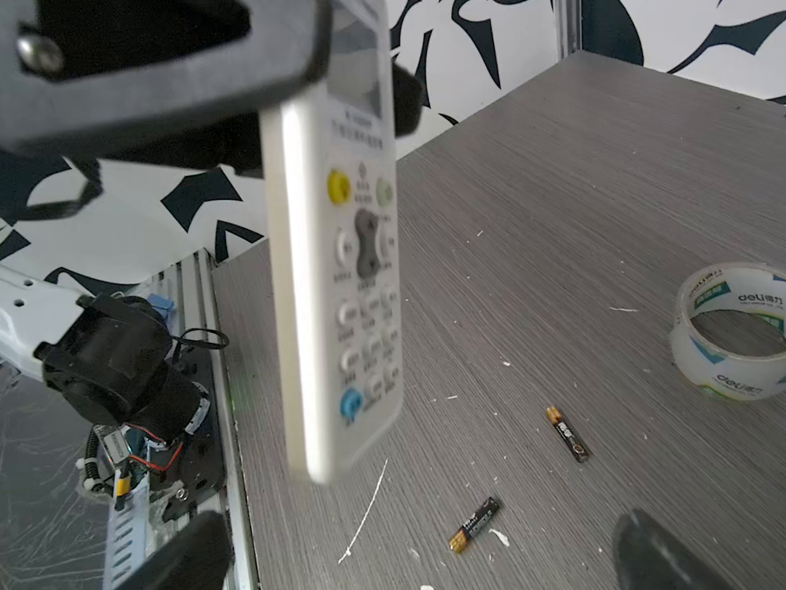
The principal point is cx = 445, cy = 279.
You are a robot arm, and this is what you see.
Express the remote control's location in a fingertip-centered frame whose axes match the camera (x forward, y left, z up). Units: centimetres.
(0.1, 2.2, 8.4)
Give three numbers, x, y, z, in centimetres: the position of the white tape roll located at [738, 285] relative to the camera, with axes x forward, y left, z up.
(33.2, -25.1, 0.5)
